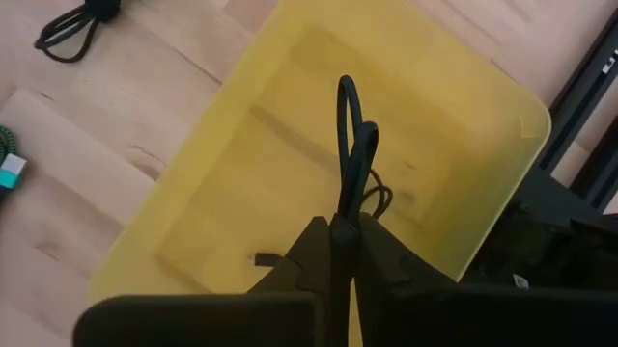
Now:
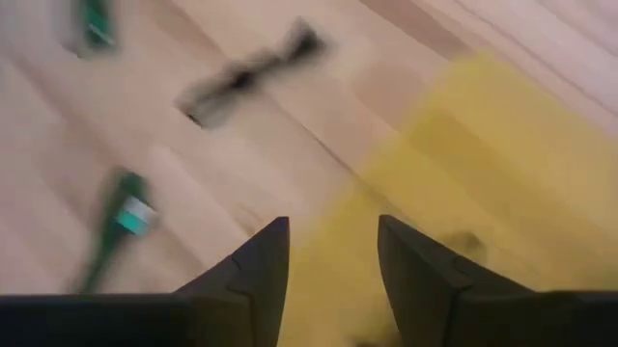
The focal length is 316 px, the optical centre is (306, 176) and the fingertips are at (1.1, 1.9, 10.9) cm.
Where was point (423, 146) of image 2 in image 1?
[303, 62]
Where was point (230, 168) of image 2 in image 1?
[107, 105]
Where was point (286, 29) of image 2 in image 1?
out of view
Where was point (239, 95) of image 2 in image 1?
[100, 22]
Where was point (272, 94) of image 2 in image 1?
[138, 19]
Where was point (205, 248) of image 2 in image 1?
[100, 193]
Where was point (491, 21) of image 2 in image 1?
out of view
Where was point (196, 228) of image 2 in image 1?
[83, 173]
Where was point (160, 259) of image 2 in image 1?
[51, 210]
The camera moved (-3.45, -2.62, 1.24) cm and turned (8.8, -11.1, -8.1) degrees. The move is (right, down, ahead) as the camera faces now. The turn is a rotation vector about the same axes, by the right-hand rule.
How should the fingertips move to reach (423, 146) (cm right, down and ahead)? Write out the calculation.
In image 1: (303, 62)
Lens distortion: small
With the camera's turn undone = (303, 62) rotated by (-8.8, 11.1, 8.1) degrees = (376, 118)
Disparity in x = 376 - 423 = -47 px
Pixels from centre = 376 - 306 = 70 px
Depth = (focal length · move right - pixels from centre · move ahead) / disparity = (316 · (-3.45) - 70 · 1.24) / (-47) = (-1090.2 - 86.8) / (-47) = -1177 / (-47) = 25.0 cm
Right of the camera = (x - centre x) · depth / focal length = (423 - 306) · 25.0 / 316 = 9.3 cm
Down from the camera = (y - centre y) · depth / focal length = (146 - 176) · 25.0 / 316 = -2.4 cm
Offset = (right, down, depth) - fingertips = (9.3, -2.4, 25.0) - (1.1, 1.9, 10.9) = (8.2, -4.3, 14.1) cm
Between the fingers? no
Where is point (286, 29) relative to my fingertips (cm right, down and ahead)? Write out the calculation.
In image 1: out of view, so can't triangulate
Estimated depth ≈ 26.9 cm
Right of the camera = (x - centre x) · depth / focal length = (286 - 306) · 26.9 / 316 = -1.7 cm
Down from the camera = (y - centre y) · depth / focal length = (29 - 176) · 26.9 / 316 = -12.5 cm
Offset = (right, down, depth) - fingertips = (-1.7, -12.5, 26.9) - (1.1, 1.9, 10.9) = (-2.8, -14.4, 16.0) cm
Between the fingers? no
